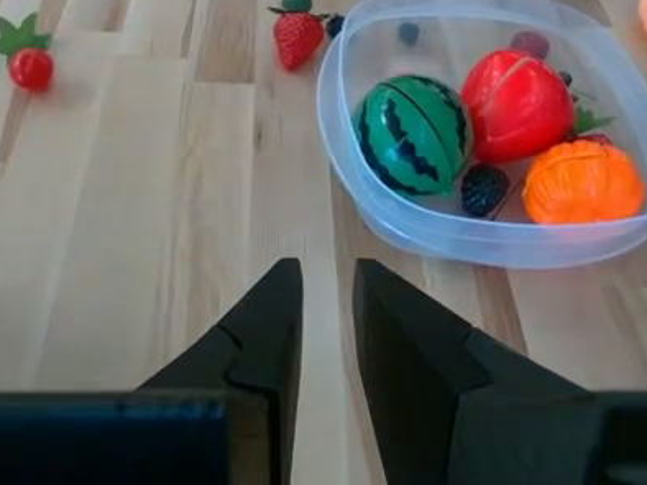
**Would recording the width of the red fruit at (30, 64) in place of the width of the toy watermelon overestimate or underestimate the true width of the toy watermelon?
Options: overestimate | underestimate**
underestimate

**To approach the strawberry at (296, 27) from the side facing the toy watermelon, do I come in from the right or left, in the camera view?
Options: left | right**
right

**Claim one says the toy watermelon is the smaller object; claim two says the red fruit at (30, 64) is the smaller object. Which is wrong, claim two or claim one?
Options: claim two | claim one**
claim one

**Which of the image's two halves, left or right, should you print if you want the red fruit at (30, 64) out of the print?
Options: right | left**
right

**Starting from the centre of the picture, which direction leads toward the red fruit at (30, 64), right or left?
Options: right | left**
left

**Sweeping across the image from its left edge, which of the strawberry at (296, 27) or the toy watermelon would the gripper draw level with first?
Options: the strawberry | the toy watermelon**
the strawberry

